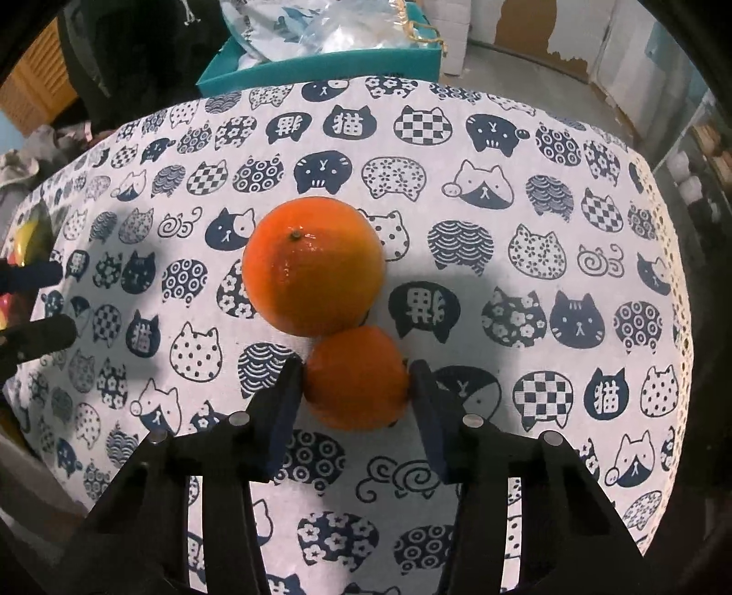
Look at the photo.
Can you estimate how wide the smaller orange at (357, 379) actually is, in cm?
About 4.1cm.
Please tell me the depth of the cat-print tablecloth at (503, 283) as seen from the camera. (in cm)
14.7cm.
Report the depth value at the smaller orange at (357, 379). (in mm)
About 101mm from the camera.
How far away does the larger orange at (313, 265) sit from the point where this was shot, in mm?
About 107mm from the camera.
